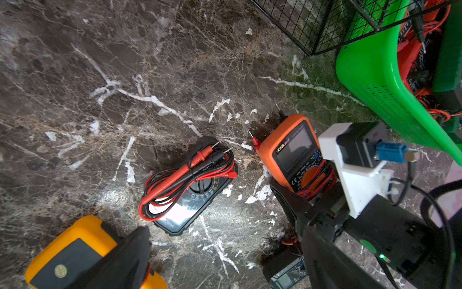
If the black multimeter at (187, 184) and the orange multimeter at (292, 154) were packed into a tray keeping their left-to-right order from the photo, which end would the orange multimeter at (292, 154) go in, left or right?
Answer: Right.
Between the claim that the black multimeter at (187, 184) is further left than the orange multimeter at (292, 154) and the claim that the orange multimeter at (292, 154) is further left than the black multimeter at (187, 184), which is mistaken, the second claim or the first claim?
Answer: The second claim.
